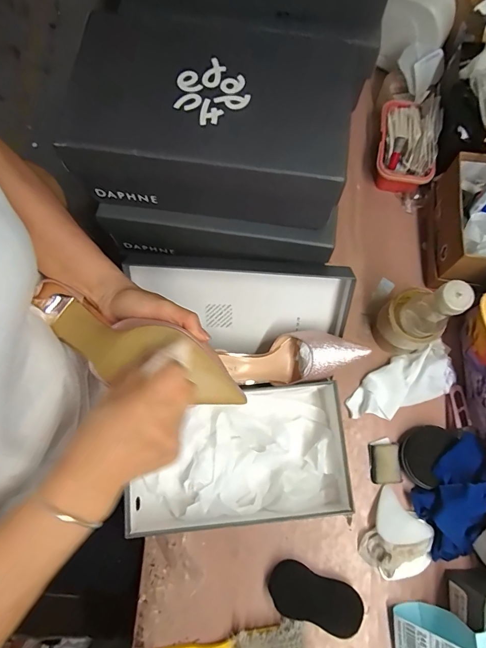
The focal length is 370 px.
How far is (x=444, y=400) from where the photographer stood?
580mm

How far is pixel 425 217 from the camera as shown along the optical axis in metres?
0.676

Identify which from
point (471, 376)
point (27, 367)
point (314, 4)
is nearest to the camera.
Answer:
point (27, 367)

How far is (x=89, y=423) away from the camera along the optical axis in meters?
0.280

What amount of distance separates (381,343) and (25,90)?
190.9 centimetres

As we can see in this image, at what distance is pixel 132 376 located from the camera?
29.9cm

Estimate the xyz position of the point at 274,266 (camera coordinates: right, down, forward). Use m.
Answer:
(0.044, -0.076, 0.513)

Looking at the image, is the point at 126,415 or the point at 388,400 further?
the point at 388,400

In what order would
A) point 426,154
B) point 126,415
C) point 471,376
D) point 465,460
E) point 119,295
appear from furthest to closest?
point 426,154 > point 471,376 > point 465,460 > point 119,295 > point 126,415

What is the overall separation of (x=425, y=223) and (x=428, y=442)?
1.273 feet

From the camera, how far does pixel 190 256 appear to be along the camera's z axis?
527 mm

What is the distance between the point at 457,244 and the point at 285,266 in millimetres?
290

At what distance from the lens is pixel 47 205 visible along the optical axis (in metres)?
0.383

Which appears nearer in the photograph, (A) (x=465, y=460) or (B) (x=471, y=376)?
(A) (x=465, y=460)

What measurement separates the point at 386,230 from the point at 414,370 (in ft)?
0.952

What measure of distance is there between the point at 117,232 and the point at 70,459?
0.332m

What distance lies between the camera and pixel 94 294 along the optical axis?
1.261ft

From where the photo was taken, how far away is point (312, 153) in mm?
399

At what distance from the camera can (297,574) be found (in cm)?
50.3

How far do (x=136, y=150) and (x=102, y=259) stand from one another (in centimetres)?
11.4

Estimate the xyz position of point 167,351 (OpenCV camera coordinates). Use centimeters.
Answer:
(-6.3, 2.4, 31.3)

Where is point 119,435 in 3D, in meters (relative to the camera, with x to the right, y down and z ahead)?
(-0.093, 0.086, 0.276)

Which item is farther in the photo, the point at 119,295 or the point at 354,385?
the point at 354,385
